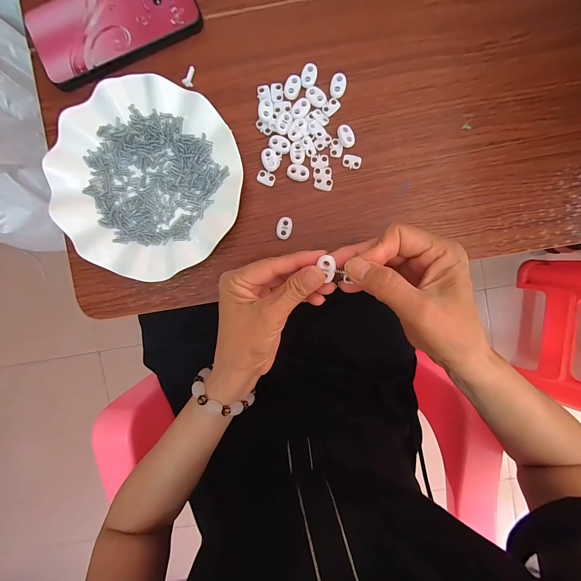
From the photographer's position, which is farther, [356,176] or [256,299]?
[356,176]

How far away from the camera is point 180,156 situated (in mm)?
270

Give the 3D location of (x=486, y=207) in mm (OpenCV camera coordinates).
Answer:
(203, -86, 276)

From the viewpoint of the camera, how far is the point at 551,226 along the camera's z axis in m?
0.28

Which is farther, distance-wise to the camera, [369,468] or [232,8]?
[369,468]

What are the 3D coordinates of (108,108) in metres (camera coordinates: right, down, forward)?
(-0.179, -0.179, 0.262)

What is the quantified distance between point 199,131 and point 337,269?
0.20 meters

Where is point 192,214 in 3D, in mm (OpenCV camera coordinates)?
(-101, -79, 275)

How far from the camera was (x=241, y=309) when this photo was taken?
21.2 cm

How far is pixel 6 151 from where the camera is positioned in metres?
0.45

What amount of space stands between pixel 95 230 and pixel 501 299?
980 millimetres

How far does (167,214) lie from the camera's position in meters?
0.28

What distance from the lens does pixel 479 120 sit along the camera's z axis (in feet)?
0.90

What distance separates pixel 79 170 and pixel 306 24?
27.7 cm

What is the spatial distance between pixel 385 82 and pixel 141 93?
9.65 inches

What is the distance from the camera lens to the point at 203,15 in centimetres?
27.3

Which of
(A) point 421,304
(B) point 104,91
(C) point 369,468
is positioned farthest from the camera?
(C) point 369,468

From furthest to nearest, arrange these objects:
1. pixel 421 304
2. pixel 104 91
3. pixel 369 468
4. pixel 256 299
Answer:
pixel 369 468
pixel 104 91
pixel 256 299
pixel 421 304

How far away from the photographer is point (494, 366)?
0.20 m

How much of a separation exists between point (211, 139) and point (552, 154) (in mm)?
348

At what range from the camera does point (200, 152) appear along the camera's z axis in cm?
26.6

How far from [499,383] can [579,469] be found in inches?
5.39
